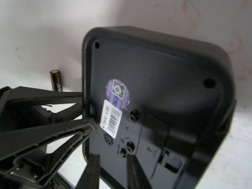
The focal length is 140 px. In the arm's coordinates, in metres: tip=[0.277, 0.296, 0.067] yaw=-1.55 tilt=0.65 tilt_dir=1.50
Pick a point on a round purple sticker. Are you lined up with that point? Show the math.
Round purple sticker: at (117, 92)
Spot straight below the gripper: (130, 139)
Offset right in the image ≈ -0.013 m
Offset up in the image ≈ 0.034 m
Image right, in the arm's axes = (cos(yaw), sin(yaw)) = (cos(-1.55), sin(-1.55)) = (0.021, -1.000)
Image up, in the arm's axes = (-sin(yaw), cos(yaw)) = (1.000, 0.021)
Move = offset right × image right + offset up × image up = -0.013 × (0.021, -1.000) + 0.034 × (1.000, 0.021) = (0.034, 0.014) m
New position = tip + move = (0.277, 0.296) + (0.034, 0.014) = (0.311, 0.310) m
Distance to move = √(0.034² + 0.014²) = 0.037 m
Lined up (within 0.02 m)? 0.037 ≥ 0.02, so no
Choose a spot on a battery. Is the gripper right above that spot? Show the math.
Battery: at (55, 80)
Spot straight below the gripper: (130, 139)
Offset right in the image ≈ -0.143 m
Offset up in the image ≈ 0.001 m
Image right, in the arm's axes = (cos(yaw), sin(yaw)) = (cos(-1.55), sin(-1.55)) = (0.021, -1.000)
Image up, in the arm's axes = (-sin(yaw), cos(yaw)) = (1.000, 0.021)
Move = offset right × image right + offset up × image up = -0.143 × (0.021, -1.000) + 0.001 × (1.000, 0.021) = (-0.002, 0.143) m
New position = tip + move = (0.277, 0.296) + (-0.002, 0.143) = (0.275, 0.439) m
Distance to move = √((-0.002)² + 0.143²) = 0.143 m
Lined up (within 0.02 m)? 0.143 ≥ 0.02, so no
